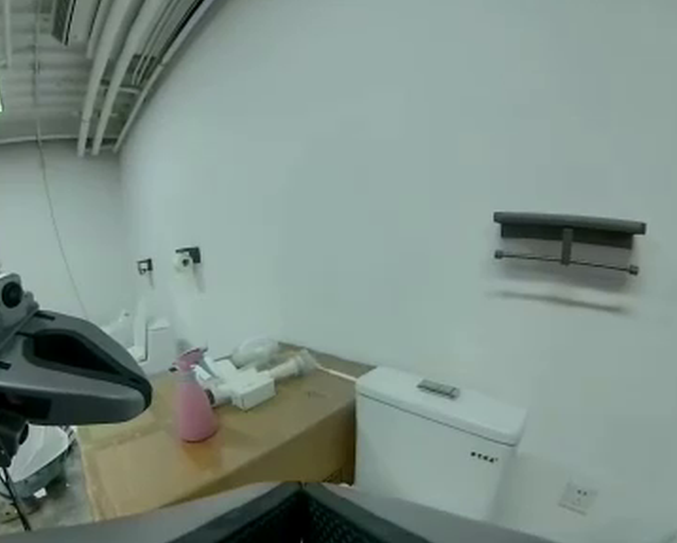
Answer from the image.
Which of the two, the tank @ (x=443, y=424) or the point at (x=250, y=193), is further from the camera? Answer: the point at (x=250, y=193)
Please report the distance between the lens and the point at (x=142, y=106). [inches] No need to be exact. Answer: 92 in
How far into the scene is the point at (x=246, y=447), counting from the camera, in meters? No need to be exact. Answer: 0.50 m
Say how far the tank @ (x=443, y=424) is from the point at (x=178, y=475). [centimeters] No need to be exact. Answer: 53 cm
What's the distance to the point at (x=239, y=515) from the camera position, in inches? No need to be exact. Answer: 2 in
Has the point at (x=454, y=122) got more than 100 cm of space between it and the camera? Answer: no
